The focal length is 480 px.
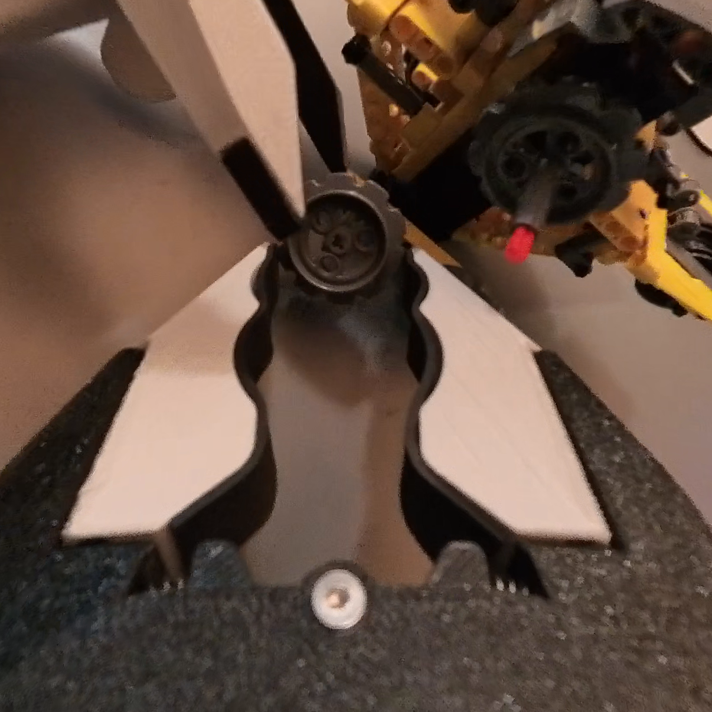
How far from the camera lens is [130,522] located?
2.62 inches

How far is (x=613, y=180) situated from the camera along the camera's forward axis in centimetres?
10.8

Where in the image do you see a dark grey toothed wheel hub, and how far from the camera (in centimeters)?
(337, 232), 13.8 centimeters

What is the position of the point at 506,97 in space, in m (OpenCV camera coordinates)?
(0.037, -0.064, 0.109)

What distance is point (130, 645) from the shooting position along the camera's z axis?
0.052 meters

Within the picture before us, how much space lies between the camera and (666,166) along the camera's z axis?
13.6 centimetres

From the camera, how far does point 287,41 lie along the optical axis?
0.127 meters

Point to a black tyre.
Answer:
(548,160)

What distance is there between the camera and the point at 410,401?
7.16 inches

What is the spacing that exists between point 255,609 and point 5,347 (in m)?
0.109

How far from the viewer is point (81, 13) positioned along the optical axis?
62 mm

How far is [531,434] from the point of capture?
79mm

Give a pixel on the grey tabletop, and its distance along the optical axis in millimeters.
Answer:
[639, 404], 251 millimeters

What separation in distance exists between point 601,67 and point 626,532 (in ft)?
0.319

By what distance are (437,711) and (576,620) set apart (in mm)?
18

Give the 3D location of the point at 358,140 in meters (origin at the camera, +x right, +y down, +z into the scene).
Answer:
(0.001, -0.096, 0.197)
